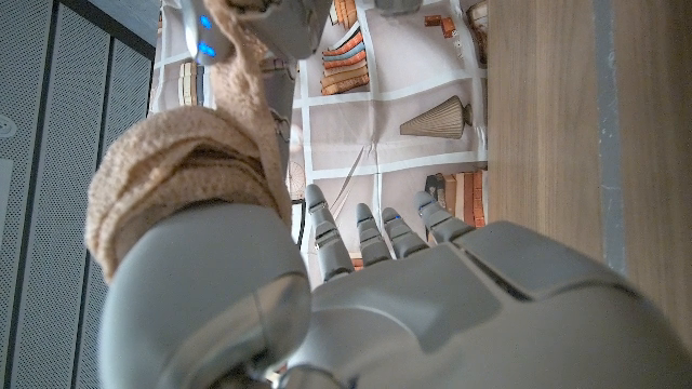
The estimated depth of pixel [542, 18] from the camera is 11.4 inches.
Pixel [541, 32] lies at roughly 11.4 inches from the camera.
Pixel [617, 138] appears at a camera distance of 7.3 inches.
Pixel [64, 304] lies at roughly 40.0 inches from the camera.
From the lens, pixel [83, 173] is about 42.1 inches away.
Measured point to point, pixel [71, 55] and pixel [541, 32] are 64.6 inches apart.
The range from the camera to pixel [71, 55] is 41.1 inches.
